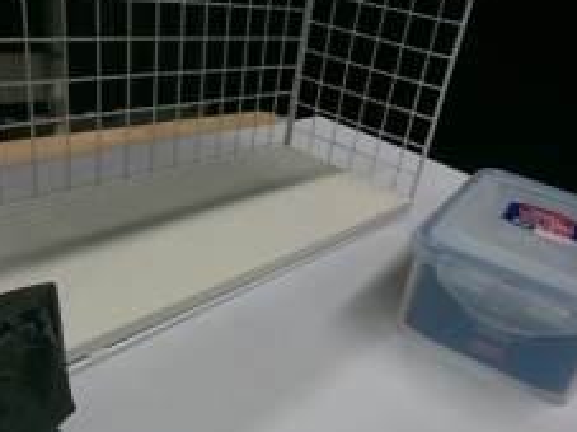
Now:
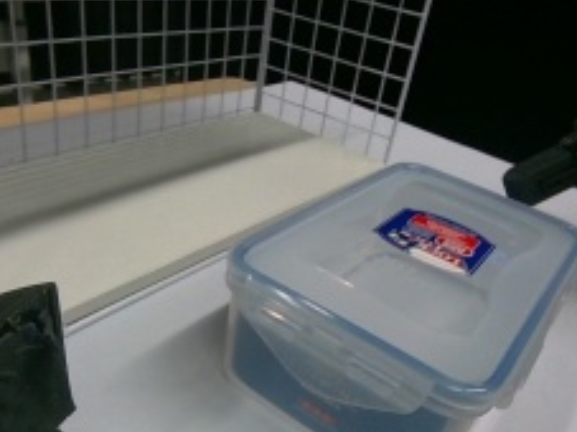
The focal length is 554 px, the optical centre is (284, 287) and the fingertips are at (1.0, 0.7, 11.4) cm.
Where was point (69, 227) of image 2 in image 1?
[110, 253]
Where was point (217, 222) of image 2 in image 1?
[249, 252]
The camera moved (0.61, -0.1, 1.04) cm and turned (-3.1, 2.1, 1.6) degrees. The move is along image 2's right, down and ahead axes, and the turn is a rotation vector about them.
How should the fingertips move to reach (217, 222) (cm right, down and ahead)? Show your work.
Match in image 1: (249, 252)
Lens distortion: small, but the parallax is too slight for a reliable depth
Estimated depth: about 36.4 cm
Right of the camera = (x - centre x) * depth / focal length = (217 - 284) * 36.4 / 554 = -4.4 cm
Down from the camera = (y - centre y) * depth / focal length = (222 - 287) * 36.4 / 554 = -4.3 cm
Offset = (right, down, depth) - fingertips = (-4.4, -4.3, 36.4) - (1.0, 0.7, 11.4) = (-5.4, -5.0, 25.0) cm
Is that point where the fingertips would close? no
